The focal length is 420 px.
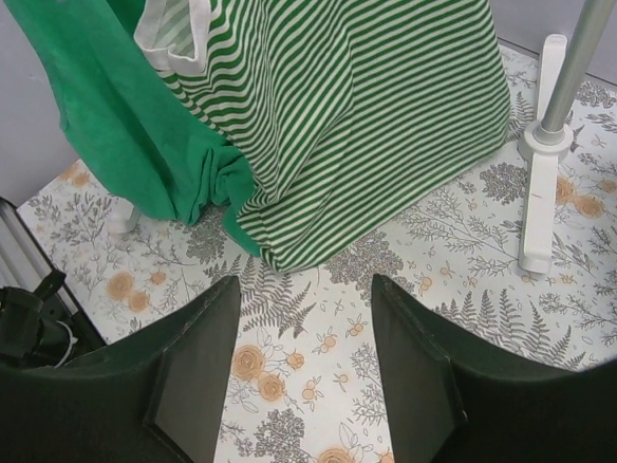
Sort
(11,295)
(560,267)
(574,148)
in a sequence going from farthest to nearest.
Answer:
(574,148), (560,267), (11,295)

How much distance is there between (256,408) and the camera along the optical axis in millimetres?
455

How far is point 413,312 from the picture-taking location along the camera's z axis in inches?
4.15

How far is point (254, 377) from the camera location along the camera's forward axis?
0.471 meters

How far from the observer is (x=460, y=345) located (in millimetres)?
84

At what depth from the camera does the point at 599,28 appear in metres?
0.378

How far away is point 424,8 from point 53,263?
1.915 feet

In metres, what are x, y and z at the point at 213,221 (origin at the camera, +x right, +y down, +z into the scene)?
(-0.132, -0.014, 0.580)

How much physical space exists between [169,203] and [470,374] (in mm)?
549

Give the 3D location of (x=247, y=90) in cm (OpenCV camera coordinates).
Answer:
(-3.9, -9.1, 26.7)

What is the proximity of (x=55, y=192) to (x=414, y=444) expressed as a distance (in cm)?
72.9

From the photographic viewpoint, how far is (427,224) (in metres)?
0.518

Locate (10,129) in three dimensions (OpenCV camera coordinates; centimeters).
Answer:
(-45.3, -15.5, 62.3)

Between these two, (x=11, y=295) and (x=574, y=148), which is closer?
(x=11, y=295)

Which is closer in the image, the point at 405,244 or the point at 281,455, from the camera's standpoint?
the point at 281,455

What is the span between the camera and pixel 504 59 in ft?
2.025

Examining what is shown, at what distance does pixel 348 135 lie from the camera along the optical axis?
0.437 metres

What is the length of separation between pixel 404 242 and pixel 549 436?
1.564ft

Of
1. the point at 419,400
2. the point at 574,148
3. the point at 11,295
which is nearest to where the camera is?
the point at 419,400

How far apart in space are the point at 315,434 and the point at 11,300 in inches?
13.57

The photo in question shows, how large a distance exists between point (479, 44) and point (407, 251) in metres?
0.236

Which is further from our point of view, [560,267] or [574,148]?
[574,148]

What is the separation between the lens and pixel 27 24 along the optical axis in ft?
1.154
